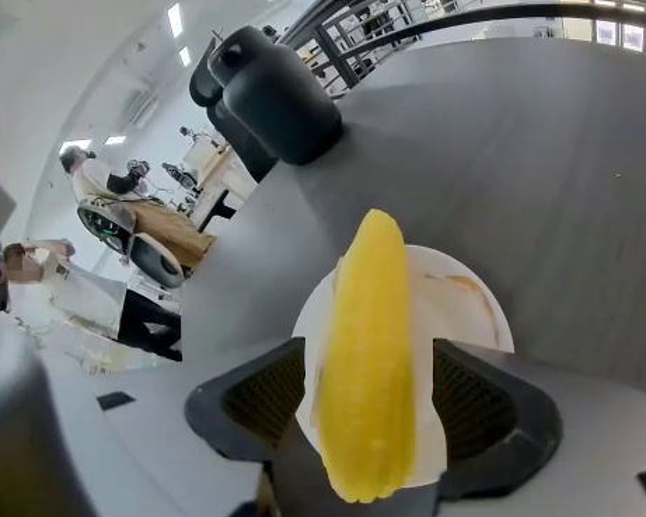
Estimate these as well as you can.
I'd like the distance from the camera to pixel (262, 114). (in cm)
around 27.1 centimetres
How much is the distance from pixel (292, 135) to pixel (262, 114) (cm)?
around 5.4 centimetres
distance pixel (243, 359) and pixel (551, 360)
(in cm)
around 26.7 centimetres
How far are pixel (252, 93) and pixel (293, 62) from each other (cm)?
around 7.3 centimetres
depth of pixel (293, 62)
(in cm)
around 23.4 centimetres
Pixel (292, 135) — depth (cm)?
around 29.9 centimetres
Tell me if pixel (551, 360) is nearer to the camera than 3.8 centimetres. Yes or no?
no
